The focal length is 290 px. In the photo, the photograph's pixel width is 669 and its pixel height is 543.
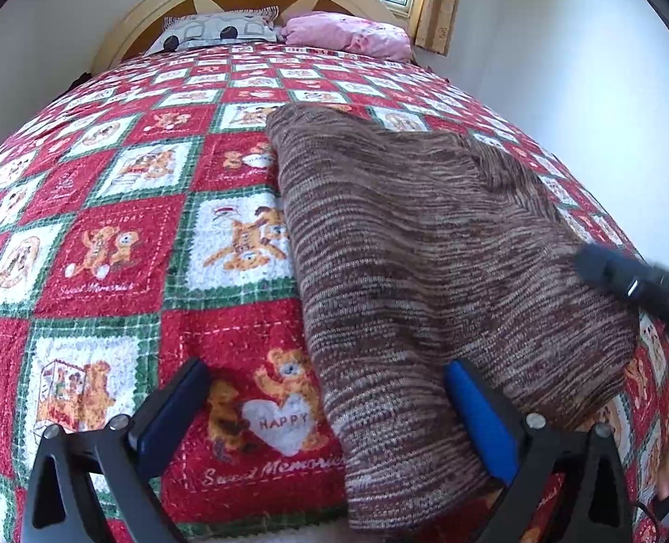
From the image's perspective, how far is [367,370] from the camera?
0.291 feet

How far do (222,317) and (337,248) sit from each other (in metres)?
0.059

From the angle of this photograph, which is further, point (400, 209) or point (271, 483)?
point (400, 209)

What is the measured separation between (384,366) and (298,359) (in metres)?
0.038

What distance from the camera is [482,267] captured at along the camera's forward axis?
0.137 metres

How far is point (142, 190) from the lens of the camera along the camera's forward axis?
0.166 meters

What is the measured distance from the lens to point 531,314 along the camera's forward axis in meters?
0.117

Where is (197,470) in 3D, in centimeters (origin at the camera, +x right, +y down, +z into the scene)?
(-4.8, 7.0, 7.4)

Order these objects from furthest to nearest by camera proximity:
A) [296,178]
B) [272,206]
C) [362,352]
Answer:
[272,206], [296,178], [362,352]

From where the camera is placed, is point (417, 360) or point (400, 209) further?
point (400, 209)

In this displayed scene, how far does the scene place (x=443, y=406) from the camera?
0.284 ft

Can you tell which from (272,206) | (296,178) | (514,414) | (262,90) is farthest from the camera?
(262,90)

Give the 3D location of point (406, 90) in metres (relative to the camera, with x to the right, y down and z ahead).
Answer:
(0.159, -0.398, 0.518)

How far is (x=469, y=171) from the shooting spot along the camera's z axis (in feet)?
0.635

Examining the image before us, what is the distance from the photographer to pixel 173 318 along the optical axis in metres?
0.112

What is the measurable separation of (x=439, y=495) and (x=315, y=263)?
0.095 meters

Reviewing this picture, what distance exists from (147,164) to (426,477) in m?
0.268

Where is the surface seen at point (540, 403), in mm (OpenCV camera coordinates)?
(94, 58, 92)

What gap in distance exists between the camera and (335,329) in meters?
0.098

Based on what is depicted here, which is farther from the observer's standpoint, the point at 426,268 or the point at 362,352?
the point at 426,268

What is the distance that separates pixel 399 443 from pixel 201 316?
0.315 ft

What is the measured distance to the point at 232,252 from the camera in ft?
0.471

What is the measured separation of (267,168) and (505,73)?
6.894 ft
